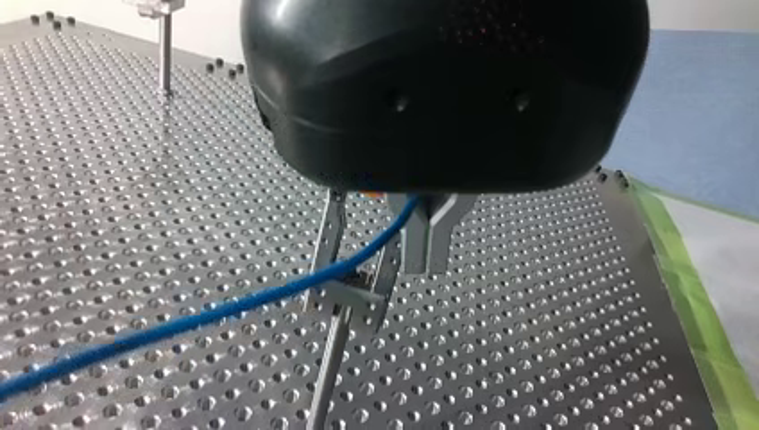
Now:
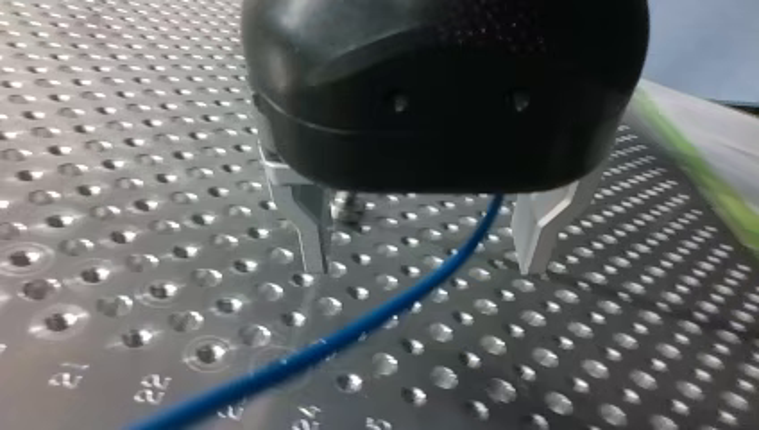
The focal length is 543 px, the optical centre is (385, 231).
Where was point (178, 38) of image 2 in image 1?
[210, 252]
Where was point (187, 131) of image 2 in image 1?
[190, 381]
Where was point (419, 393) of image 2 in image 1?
out of view
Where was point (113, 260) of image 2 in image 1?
out of view
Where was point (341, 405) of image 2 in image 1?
out of view
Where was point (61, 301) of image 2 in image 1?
out of view
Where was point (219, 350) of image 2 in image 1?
out of view
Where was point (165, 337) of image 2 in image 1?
out of view
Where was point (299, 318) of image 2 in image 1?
out of view
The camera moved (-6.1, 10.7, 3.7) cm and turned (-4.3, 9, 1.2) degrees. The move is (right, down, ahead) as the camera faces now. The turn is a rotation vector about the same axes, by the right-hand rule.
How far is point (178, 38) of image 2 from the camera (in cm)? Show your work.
Same point in image 1: (210, 252)
Lens distortion: small
Without the rotation = (210, 252) rotated by (4.3, -9, -1.2) degrees = (110, 216)
Disparity in y = 216 - 38 = 178 px
Pixels from centre = 216 - 231 = -15 px
Depth = (focal length · move down - pixels from centre · move ahead) / disparity = (543 · 10.7 - (-15) · 3.7) / 178 = (5810.1 - (-55.5)) / 178 = 5865.6 / 178 = 33.0 cm
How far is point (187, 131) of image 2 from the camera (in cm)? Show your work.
Same point in image 1: (190, 381)
Lens distortion: small
Without the rotation = (190, 381) rotated by (4.3, -9, -1.2) degrees = (95, 352)
Disparity in y = 352 - 131 = 221 px
Pixels from centre = 352 - 231 = 121 px
Depth = (focal length · move down - pixels from centre · move ahead) / disparity = (543 · 10.7 - 121 · 3.7) / 221 = (5810.1 - 447.7) / 221 = 5362.4 / 221 = 24.3 cm
